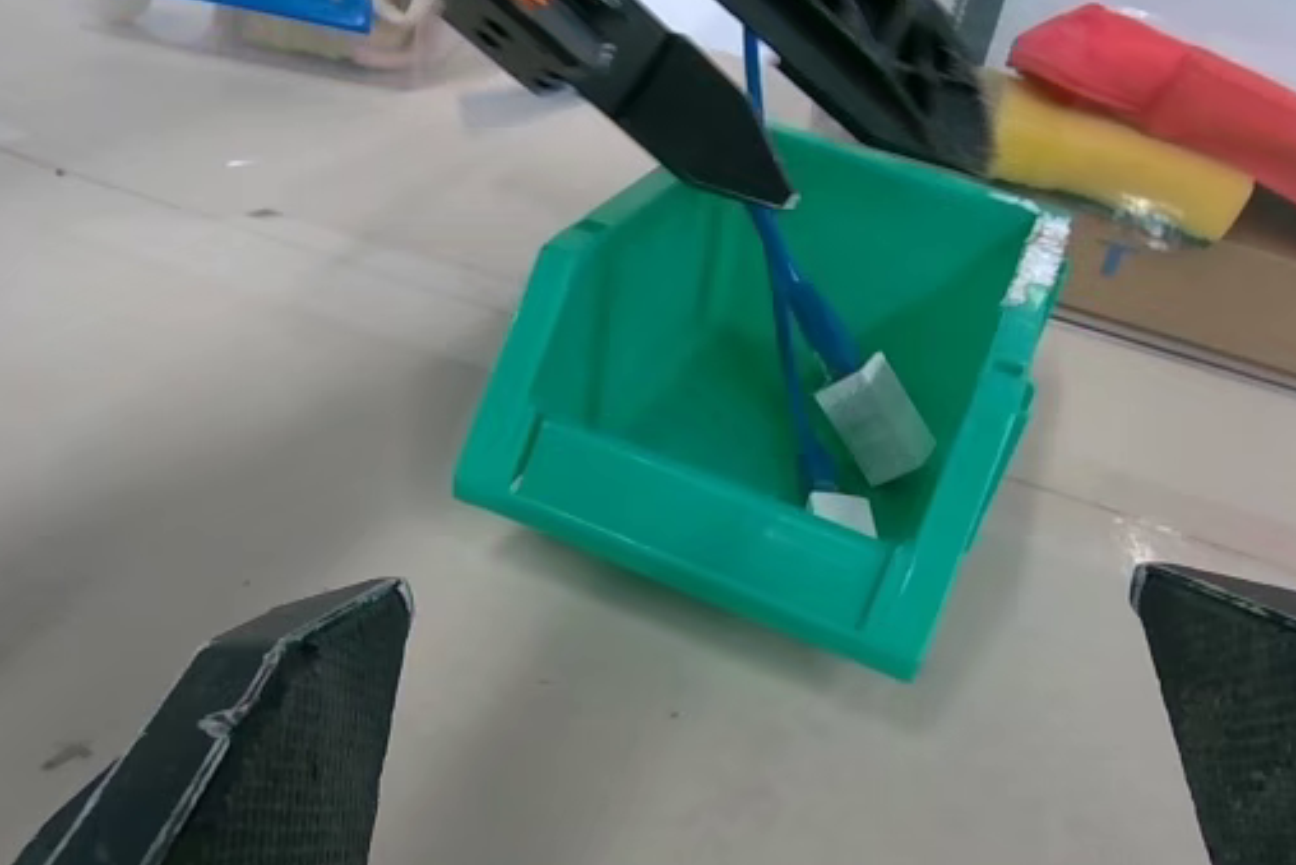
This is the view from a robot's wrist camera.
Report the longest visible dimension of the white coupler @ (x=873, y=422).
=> Lengthwise, the white coupler @ (x=873, y=422) comes in at around 35 mm.
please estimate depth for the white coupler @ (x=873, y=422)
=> The white coupler @ (x=873, y=422) has a depth from the camera of 289 mm.
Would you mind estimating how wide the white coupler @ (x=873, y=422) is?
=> The span of the white coupler @ (x=873, y=422) from edge to edge is 23 mm.
